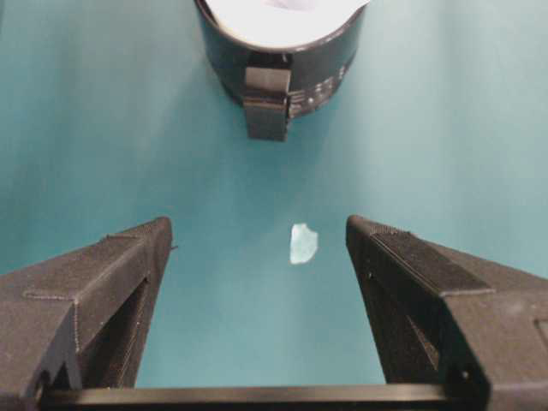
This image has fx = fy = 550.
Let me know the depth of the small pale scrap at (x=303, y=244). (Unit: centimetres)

24.4 cm.

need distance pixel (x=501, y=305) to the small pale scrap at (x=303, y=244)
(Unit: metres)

0.153 m.

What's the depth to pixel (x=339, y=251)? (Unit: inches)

9.6 in.

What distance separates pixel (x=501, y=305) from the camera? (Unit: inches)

3.6 in.

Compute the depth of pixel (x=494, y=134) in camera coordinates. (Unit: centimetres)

25.4 cm.

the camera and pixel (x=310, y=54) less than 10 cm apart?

No.

